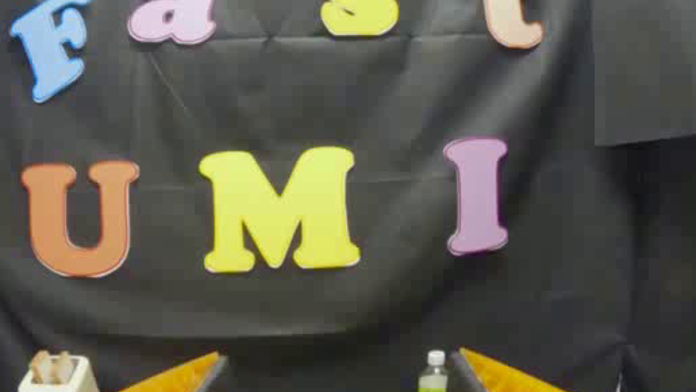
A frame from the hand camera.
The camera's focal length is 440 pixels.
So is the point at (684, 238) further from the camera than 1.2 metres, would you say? No.
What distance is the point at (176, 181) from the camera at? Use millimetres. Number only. 954
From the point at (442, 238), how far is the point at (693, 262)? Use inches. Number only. 24.8
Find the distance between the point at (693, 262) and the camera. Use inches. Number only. 29.6
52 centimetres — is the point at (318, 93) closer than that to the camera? No.
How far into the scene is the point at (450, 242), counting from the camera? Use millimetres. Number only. 1009
